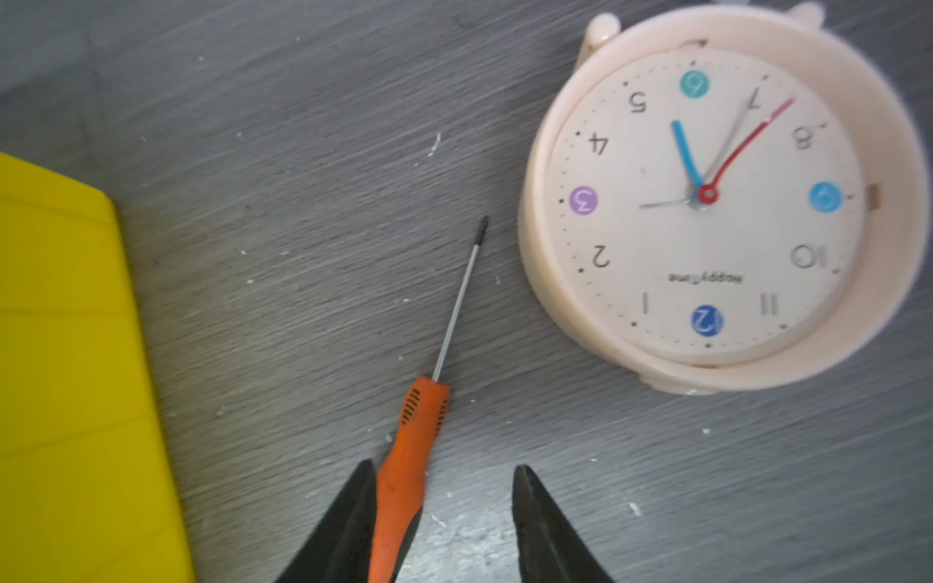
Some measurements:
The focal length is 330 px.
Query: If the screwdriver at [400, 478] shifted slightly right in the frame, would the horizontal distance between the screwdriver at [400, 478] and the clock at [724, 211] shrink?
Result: Yes
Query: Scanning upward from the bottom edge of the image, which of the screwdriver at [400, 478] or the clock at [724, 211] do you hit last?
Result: The clock
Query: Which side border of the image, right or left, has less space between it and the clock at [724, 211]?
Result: Right
